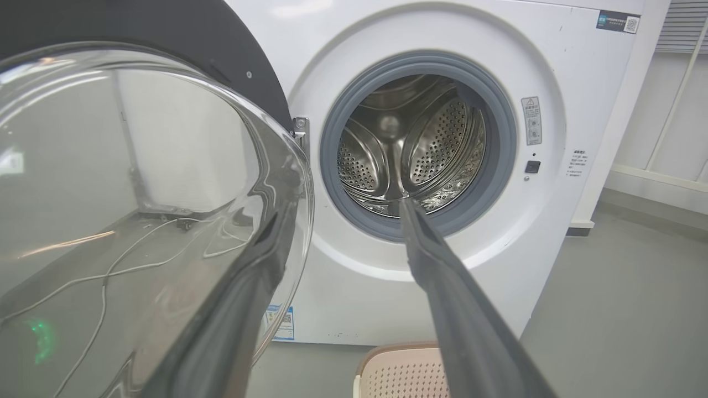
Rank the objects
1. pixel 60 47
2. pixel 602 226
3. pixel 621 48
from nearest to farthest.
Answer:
pixel 60 47, pixel 621 48, pixel 602 226

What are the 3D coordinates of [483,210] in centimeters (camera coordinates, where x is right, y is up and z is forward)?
(24.8, -3.7, 51.7)

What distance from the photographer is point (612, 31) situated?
1.240 ft

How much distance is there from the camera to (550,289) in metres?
0.869

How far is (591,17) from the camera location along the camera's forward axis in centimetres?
37.3

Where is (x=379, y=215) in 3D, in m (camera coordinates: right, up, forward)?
(0.054, -0.050, 0.561)

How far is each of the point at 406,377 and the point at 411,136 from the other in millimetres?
630

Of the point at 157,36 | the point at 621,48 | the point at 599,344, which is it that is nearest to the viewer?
the point at 157,36

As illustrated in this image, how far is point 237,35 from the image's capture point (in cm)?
28.1

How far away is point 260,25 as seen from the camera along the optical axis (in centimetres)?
38.5

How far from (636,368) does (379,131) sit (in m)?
0.909

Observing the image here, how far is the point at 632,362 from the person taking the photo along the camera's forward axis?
63.1 cm

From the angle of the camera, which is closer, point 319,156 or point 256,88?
point 256,88

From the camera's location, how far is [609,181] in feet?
4.964

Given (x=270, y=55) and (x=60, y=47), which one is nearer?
(x=60, y=47)

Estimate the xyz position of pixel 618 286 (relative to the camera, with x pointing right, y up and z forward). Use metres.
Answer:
(0.910, -0.327, 0.888)

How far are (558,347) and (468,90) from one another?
70.4 centimetres

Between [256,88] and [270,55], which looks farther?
[270,55]

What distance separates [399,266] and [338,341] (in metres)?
0.253

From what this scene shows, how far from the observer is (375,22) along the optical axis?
39.6 cm

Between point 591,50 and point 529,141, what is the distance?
0.156 m

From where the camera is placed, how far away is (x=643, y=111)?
52.44 inches

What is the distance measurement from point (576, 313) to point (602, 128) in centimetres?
64.3
